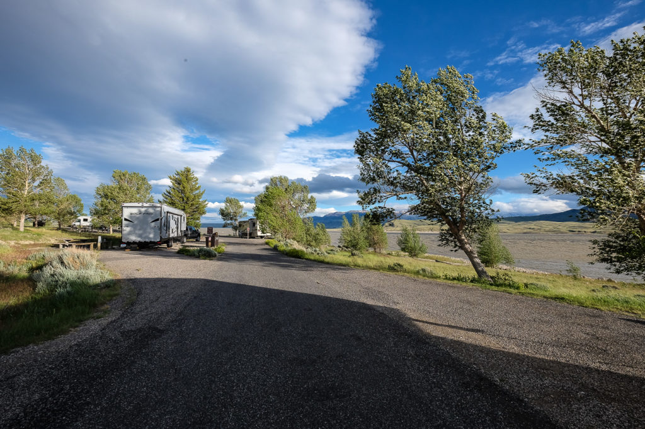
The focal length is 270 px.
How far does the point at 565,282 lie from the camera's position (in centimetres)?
1992

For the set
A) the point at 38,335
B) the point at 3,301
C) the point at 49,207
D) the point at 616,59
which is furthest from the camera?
the point at 49,207

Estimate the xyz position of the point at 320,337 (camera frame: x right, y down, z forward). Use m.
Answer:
(-0.03, 2.33, 5.03)

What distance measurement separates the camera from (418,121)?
1297cm

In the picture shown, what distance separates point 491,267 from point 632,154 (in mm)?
29710

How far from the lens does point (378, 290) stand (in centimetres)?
952

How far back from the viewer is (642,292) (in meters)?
15.6

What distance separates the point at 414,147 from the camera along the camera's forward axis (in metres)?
14.2

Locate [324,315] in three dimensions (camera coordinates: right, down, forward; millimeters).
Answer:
(38, 2429, 6391)

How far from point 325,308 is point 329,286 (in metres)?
2.98

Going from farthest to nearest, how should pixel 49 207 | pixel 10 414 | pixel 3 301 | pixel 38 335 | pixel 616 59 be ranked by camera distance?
pixel 49 207, pixel 616 59, pixel 3 301, pixel 38 335, pixel 10 414

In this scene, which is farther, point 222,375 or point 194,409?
point 222,375

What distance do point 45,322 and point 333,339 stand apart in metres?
5.61

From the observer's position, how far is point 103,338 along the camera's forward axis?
4855 mm

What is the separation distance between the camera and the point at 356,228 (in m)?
46.8

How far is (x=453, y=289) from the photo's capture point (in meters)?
10.0

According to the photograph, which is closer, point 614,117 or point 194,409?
point 194,409

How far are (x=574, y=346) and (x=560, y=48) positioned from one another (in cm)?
1250

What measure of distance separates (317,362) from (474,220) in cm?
1304

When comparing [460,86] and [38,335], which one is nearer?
[38,335]

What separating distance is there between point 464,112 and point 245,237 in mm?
46574

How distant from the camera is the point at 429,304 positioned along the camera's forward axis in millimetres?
7711

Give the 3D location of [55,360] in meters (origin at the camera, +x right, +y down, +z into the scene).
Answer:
(-4.04, 2.20, 4.02)
